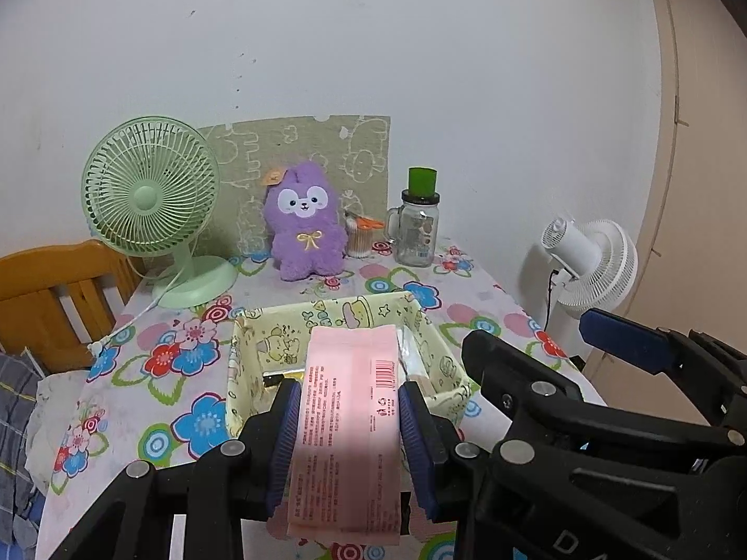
Q1. If a scanner read the photo column by column starting from the right, which would it reach first: the purple plush toy or the green desk fan?
A1. the purple plush toy

Q2. If paint floods the photo upward from the bottom, does the pink packet at pixel column 347, row 452 stay clear of it longer than the purple plush toy?
A2. no

Q3. Which way should the camera pan to bring the green desk fan to the middle of the frame: right or left?
A3. left

Q4. With equal real widths, which would appear narrower in the image: the purple plush toy or the pink packet at pixel column 347, row 452?
A4. the purple plush toy

Q5. To move the view from the green lid over to the purple plush toy, should the camera pan right or left?
A5. left

Q6. If the camera focused exactly on the pink packet at pixel column 347, row 452, would the green lid be blurred because it lies in front of the focus or behind the focus?
A6. behind the focus

